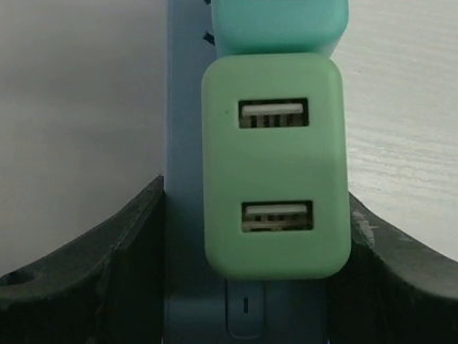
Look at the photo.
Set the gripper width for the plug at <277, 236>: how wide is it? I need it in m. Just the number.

0.026

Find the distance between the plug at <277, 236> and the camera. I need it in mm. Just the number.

82

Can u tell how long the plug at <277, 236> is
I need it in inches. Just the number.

1.6

